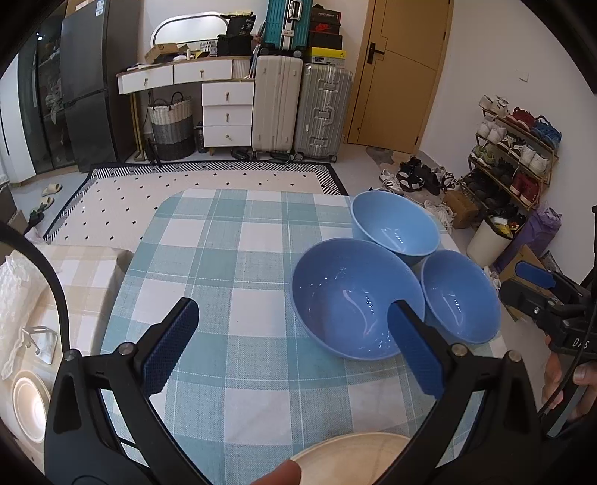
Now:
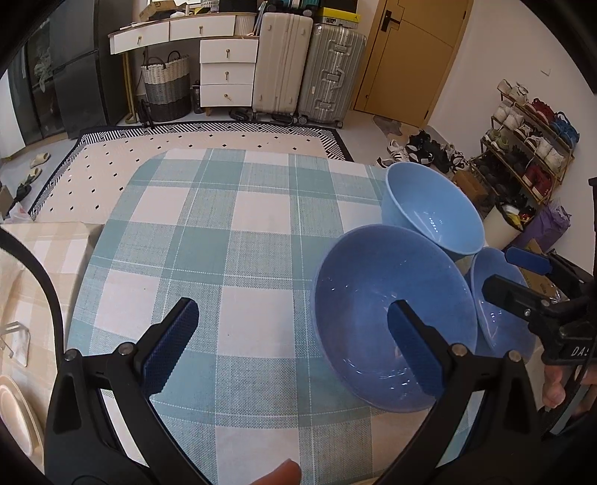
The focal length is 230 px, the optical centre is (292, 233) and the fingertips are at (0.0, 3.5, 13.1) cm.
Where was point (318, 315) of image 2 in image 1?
[300, 306]
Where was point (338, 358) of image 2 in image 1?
[318, 336]
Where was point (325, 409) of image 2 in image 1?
[310, 376]
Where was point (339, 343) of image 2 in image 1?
[319, 326]
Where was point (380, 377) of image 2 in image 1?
[352, 349]
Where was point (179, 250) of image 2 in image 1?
[200, 265]
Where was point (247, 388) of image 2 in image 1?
[250, 359]
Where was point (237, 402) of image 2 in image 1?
[243, 369]
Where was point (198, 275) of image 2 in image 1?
[214, 281]
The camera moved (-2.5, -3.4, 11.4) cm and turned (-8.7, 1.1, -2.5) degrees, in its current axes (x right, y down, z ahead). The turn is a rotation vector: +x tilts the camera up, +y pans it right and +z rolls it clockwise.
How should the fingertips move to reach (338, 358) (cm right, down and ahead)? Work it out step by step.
Match in image 1: (318, 336)
Lens distortion: too large to triangulate
Depth by eye ≈ 23.1 cm
Right of the camera ≈ 5.3 cm
Down from the camera ≈ 14.4 cm
From the fingertips = (right, down, depth) − fingertips = (5.3, 14.4, 23.1) − (0.0, 3.5, 13.1) = (5.3, 10.9, 10.0) cm
Is that point where the fingertips would close? no
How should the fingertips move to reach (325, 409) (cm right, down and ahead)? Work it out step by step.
Match in image 1: (310, 376)
Lens distortion: too large to triangulate
Depth by eye ≈ 19.7 cm
Right of the camera ≈ 3.7 cm
Down from the camera ≈ 19.6 cm
From the fingertips = (right, down, depth) − fingertips = (3.7, 19.6, 19.7) − (0.0, 3.5, 13.1) = (3.7, 16.1, 6.6) cm
Is that point where the fingertips would close? no
